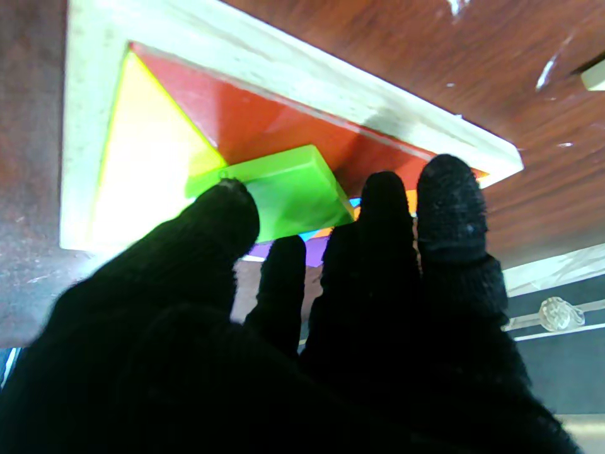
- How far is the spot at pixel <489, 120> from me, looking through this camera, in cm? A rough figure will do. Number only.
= 13
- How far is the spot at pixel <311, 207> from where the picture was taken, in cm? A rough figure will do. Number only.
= 12
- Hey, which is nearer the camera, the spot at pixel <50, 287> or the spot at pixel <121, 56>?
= spot at pixel <121, 56>
